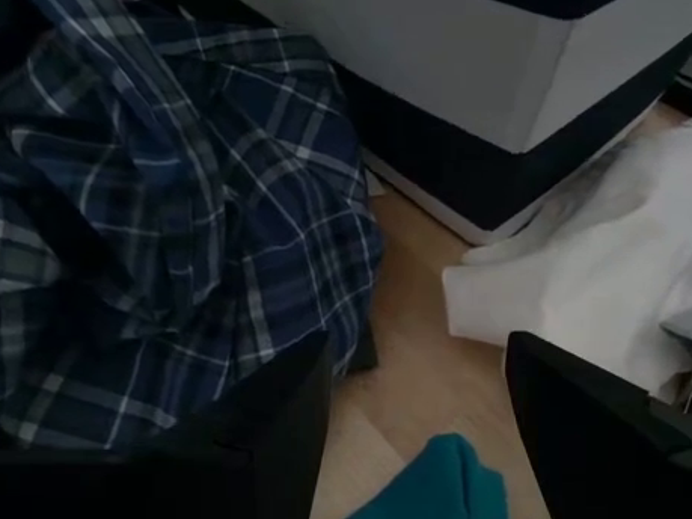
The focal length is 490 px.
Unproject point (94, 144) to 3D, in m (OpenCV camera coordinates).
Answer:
(-0.082, -0.037, 0.163)

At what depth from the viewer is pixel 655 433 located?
0.059m

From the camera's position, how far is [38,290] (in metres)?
0.155

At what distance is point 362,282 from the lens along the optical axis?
22.1 centimetres

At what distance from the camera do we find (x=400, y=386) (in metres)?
0.250

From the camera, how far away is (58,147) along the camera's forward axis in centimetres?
16.2

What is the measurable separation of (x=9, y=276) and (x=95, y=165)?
0.137 ft

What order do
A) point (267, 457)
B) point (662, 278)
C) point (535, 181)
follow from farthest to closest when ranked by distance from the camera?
point (535, 181) → point (662, 278) → point (267, 457)

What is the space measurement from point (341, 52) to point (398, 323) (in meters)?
0.144

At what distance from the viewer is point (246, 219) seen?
191mm

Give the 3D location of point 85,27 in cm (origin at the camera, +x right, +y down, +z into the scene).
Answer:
(-7.5, -6.7, 14.5)

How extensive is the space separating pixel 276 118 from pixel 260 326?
0.330ft

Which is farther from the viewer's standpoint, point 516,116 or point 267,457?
point 516,116

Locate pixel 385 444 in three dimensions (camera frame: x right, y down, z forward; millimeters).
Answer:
(19, 89, 234)

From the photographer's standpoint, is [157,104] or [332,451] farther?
[332,451]

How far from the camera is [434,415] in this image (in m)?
0.240

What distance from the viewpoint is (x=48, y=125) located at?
0.541ft

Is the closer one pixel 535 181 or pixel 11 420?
pixel 11 420

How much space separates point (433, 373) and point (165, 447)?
0.686 ft

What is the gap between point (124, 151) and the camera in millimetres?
163

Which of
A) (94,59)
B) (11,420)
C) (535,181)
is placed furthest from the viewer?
(535,181)

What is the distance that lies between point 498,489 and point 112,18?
8.90 inches

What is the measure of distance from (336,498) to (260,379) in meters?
0.167
